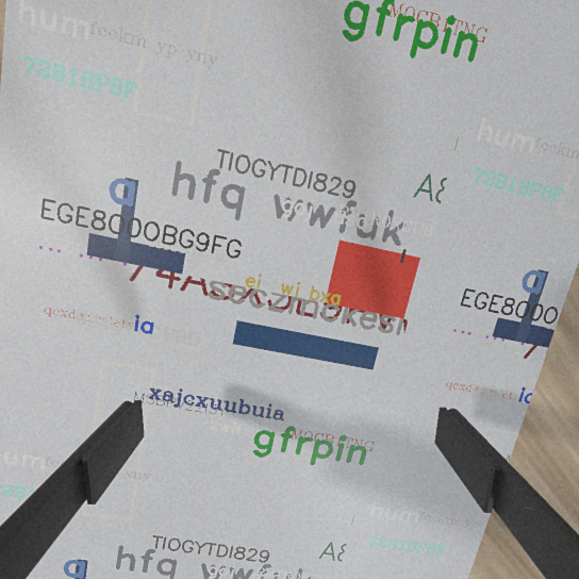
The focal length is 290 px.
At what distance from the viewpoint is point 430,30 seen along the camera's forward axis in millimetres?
96

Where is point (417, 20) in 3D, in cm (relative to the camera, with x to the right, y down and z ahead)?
(4.2, -8.8, 9.6)

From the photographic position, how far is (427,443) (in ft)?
0.388

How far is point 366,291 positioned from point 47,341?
118 mm

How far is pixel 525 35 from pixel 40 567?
0.271 metres

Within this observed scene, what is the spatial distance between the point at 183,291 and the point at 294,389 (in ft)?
0.184

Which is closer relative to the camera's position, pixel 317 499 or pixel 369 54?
pixel 369 54

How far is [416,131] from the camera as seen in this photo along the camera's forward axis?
101 millimetres

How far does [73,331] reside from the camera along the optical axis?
0.343ft

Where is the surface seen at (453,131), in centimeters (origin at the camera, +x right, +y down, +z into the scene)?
(5.7, -5.5, 10.1)

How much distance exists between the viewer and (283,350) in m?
0.109

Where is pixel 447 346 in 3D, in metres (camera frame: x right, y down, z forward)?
(0.062, 0.022, 0.113)

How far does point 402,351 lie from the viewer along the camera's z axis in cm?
11.2

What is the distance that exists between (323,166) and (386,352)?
2.88 inches

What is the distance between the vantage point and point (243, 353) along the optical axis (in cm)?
10.9

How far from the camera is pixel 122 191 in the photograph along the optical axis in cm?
9.8

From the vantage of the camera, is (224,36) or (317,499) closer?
(224,36)

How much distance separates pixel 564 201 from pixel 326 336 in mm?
101

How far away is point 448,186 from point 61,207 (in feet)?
0.444

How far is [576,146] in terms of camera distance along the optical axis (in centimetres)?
10.4
